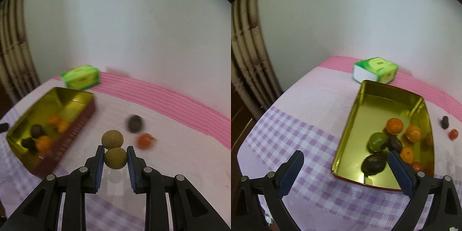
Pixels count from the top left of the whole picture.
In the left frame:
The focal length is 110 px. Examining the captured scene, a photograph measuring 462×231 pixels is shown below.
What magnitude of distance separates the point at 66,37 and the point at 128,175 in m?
0.677

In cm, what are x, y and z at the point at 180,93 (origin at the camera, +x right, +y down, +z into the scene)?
(23.8, -8.3, 35.1)

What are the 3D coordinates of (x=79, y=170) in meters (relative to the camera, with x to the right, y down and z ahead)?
(-0.028, 0.042, 0.074)

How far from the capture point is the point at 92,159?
92 mm

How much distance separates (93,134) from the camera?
0.247m

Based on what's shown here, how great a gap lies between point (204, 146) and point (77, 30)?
0.672 metres

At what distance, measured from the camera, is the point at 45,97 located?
30.4cm

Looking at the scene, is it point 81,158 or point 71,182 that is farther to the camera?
point 81,158

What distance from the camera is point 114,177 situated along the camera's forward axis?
0.175m

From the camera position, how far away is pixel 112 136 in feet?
0.394

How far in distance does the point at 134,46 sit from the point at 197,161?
0.405 metres

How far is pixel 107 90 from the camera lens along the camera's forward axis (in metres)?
0.376

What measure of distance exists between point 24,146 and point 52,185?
22.4 cm

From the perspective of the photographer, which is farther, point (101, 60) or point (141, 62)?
point (101, 60)

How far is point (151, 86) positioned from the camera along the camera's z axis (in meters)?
0.387

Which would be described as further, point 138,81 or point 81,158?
point 138,81

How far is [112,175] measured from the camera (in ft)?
0.585
